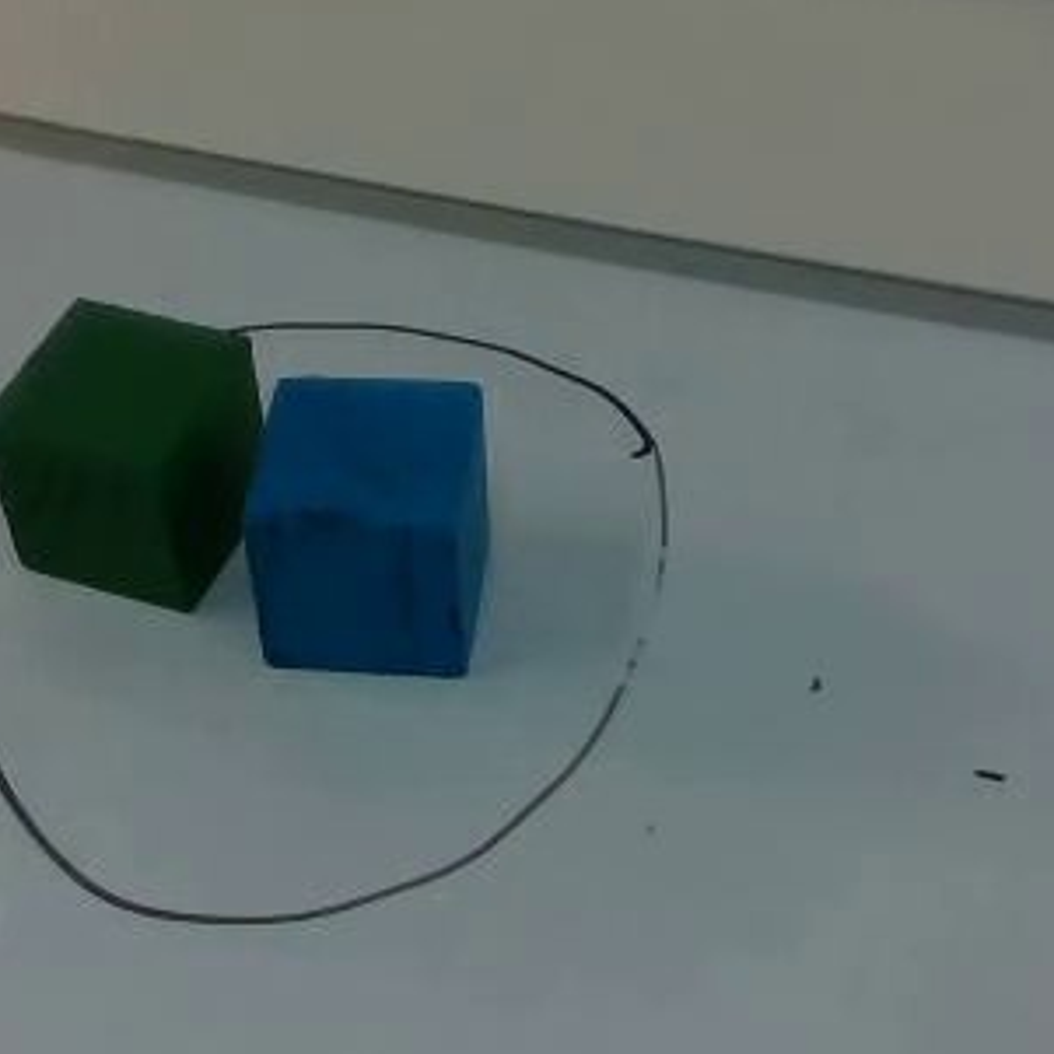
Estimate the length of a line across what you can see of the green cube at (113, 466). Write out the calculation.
Physical span ~ 6.5 cm
Edge pixels: (87, 581), (148, 315)
Apparent span = sqrt((148 - 87)**2 + (581 - 315)**2) = 273 px
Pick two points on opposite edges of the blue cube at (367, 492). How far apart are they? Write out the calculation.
Physical span ~ 6.7 cm
Edge pixels: (367, 379), (367, 670)
Apparent span = 670 - 379 = 291 px
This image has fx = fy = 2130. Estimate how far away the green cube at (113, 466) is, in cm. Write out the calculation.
Distance = focal length * physical span / apparent span = 2130 * 6.5 / 273 = 50.7 cm
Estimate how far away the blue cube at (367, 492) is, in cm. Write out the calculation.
Distance = focal length * physical span / apparent span = 2130 * 6.7 / 291 = 49.0 cm
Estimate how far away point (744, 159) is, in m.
0.63
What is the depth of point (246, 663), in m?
0.51
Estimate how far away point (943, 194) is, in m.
0.61
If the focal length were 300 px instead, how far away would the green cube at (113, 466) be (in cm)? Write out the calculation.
Distance = focal length * physical span / apparent span = 300 * 6.5 / 273 = 7.1 cm
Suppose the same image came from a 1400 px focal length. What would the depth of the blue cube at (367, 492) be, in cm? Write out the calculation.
Distance = focal length * physical span / apparent span = 1400 * 6.7 / 291 = 32.2 cm
